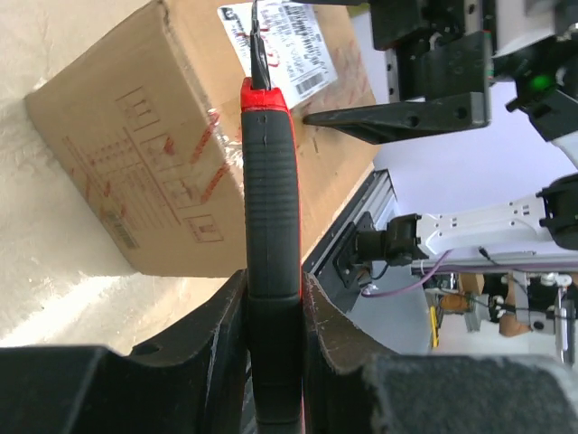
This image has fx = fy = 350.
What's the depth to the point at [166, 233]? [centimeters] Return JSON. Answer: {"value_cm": 27.8}
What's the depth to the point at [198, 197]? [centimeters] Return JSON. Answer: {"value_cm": 23.7}
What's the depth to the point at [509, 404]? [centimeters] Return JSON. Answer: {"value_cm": 3.0}
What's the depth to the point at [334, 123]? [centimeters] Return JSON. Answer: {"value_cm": 27.8}
